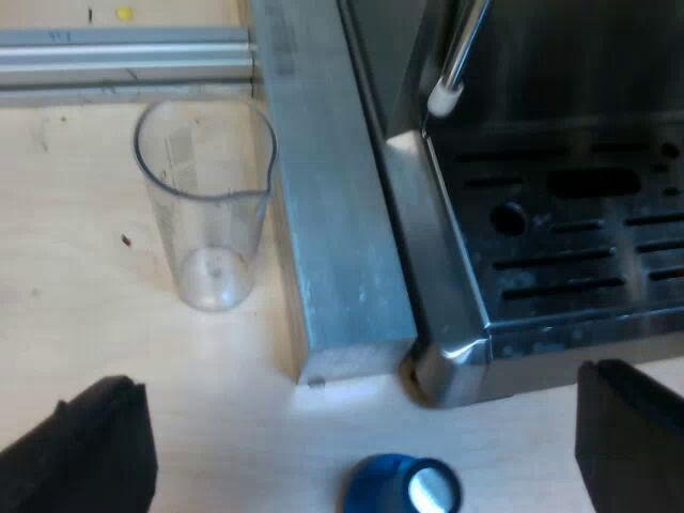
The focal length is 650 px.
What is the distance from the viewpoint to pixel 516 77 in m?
0.319

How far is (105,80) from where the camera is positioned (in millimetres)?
366

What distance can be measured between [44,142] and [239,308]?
0.475ft

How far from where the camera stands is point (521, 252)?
313 mm

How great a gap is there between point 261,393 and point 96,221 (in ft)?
0.419

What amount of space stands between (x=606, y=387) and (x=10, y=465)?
0.296 feet

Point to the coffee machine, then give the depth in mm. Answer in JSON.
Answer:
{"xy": [556, 246], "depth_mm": 318}

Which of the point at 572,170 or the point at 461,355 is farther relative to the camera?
the point at 572,170

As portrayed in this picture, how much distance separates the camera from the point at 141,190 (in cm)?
35.8

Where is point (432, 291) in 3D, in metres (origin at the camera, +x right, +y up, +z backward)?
(0.038, -0.009, -0.302)

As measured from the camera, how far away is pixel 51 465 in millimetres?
83

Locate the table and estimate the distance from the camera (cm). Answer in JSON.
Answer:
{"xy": [64, 278], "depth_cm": 32.9}

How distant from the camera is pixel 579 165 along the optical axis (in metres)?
0.345

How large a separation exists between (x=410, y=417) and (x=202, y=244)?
0.139m

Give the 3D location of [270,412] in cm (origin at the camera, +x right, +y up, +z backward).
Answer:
(-3.9, -6.8, -31.7)

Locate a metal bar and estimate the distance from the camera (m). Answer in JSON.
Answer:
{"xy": [337, 235], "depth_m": 0.307}

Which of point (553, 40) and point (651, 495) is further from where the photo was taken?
point (553, 40)

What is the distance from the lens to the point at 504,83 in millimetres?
321

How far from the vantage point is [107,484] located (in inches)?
3.85

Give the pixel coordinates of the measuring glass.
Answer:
[205, 203]

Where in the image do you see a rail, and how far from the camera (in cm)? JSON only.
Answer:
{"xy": [118, 53], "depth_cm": 36.1}

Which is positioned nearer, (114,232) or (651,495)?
(651,495)
